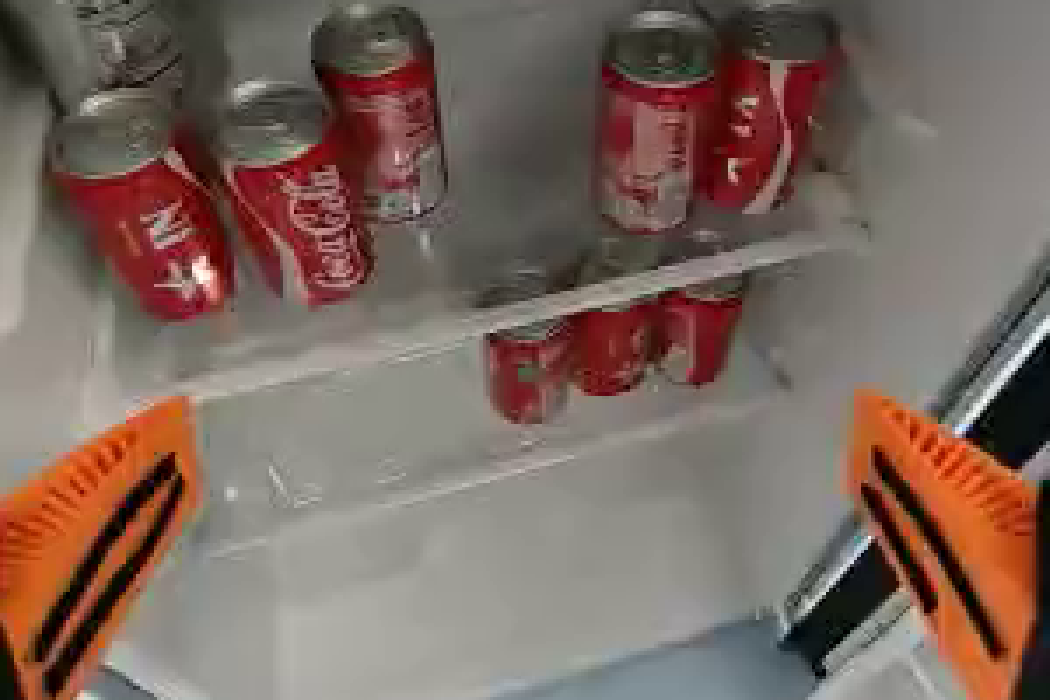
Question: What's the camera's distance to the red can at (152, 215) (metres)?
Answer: 0.354 m

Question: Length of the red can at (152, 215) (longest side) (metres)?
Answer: 0.106 m

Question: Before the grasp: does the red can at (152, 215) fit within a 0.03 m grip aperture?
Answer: No

